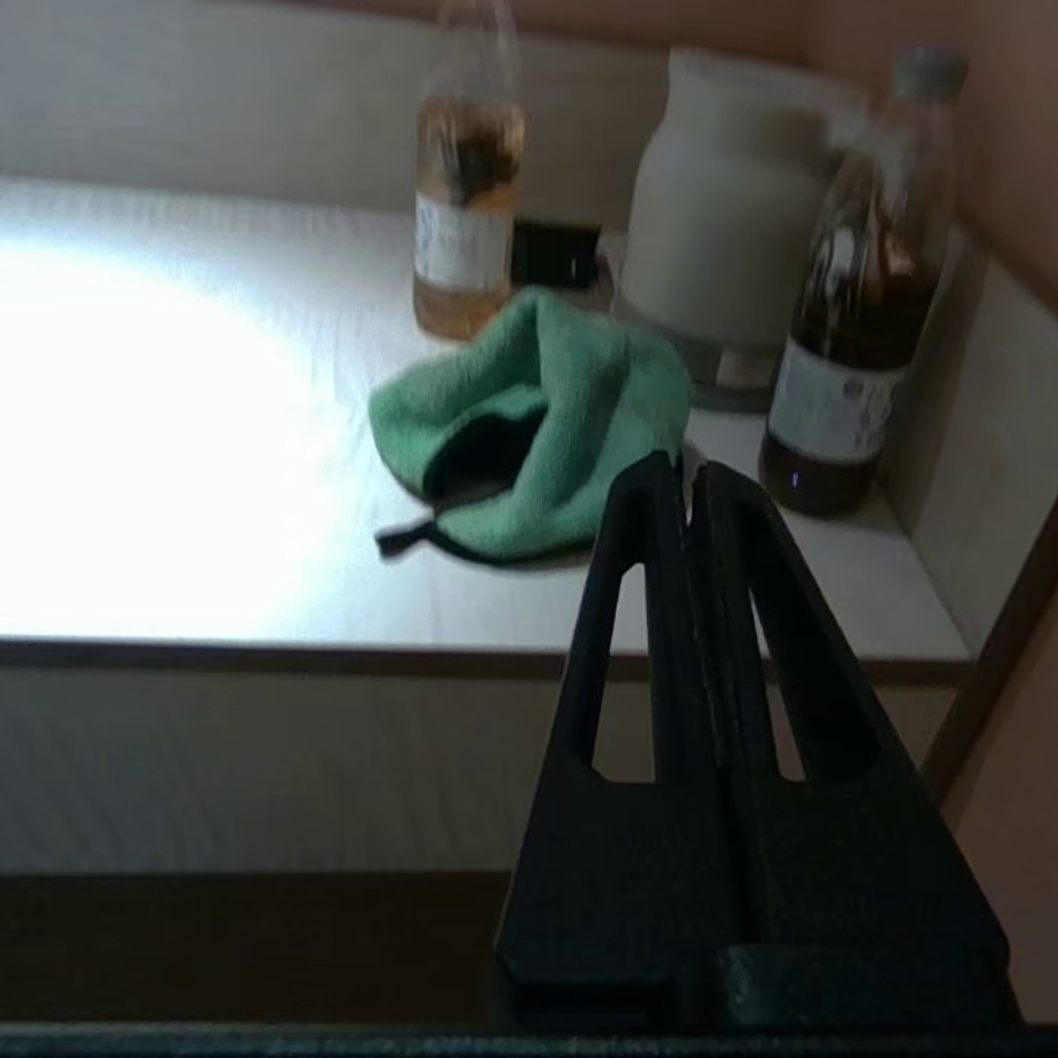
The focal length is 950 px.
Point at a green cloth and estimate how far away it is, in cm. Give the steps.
Location: (547, 406)
Opposite edges: (427, 502), (667, 343)
Apparent span = sqrt((667 - 427)^2 + (502 - 343)^2) = 288 px
True span ≈ 14.8 cm
Depth = focal length * true span / apparent span = 950 * 14.8 / 288 = 48.8 cm
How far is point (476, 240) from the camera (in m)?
0.590
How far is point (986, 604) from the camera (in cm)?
43.9
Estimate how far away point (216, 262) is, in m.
0.671
